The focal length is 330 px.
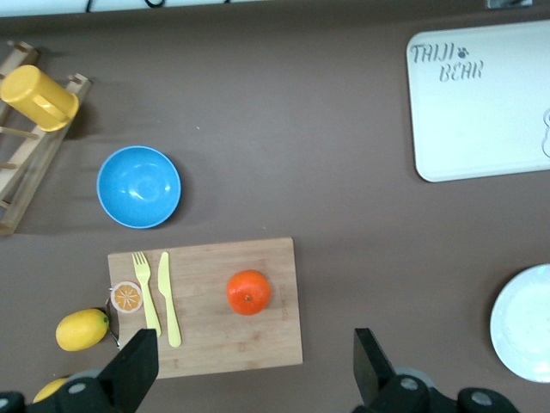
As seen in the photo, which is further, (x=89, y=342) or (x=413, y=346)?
(x=413, y=346)

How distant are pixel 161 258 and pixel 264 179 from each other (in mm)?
231

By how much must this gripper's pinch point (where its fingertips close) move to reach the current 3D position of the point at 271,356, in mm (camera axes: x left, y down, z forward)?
(2, 208, 449)

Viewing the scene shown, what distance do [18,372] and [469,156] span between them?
922mm

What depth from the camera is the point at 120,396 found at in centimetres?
11.6

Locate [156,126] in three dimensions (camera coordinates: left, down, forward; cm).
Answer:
(21.5, -14.9, 59.0)

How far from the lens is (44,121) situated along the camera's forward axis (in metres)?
0.500

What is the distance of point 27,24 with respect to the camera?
0.569 m

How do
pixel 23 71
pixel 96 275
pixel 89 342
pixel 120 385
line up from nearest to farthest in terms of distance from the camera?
pixel 120 385, pixel 23 71, pixel 89 342, pixel 96 275

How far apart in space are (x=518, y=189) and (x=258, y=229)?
19.66 inches

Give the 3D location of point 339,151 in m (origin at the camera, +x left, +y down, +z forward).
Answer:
(-0.113, -0.108, 0.608)

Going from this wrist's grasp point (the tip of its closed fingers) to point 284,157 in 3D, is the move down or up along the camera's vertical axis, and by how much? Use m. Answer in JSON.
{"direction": "up", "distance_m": 0.158}

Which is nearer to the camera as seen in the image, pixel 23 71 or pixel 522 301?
pixel 23 71

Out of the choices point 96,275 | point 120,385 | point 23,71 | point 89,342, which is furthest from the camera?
point 96,275

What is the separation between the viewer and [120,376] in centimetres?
11.6

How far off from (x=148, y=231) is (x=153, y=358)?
48.9cm

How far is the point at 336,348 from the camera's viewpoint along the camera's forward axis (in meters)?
0.630

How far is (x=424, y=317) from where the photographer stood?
0.634 m

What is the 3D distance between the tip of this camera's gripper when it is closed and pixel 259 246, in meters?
0.436

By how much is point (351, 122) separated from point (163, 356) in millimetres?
548

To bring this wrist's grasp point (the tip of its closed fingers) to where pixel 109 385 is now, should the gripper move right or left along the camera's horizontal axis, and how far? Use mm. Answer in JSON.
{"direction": "left", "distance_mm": 47}

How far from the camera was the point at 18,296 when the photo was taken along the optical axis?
0.596 meters

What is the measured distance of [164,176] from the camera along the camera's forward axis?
1.904ft

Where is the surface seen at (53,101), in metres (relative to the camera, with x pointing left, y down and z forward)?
(0.332, -0.161, 0.488)

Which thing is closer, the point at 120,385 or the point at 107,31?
the point at 120,385

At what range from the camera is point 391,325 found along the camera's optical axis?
2.074 feet

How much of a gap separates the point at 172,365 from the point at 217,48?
57.7cm
